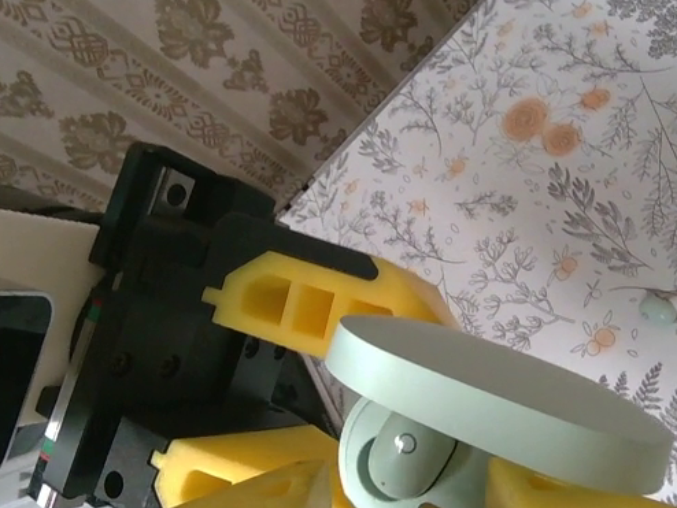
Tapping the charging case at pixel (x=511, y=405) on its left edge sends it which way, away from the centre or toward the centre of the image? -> away from the centre
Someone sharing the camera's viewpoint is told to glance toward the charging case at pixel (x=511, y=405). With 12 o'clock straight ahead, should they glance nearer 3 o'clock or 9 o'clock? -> 3 o'clock
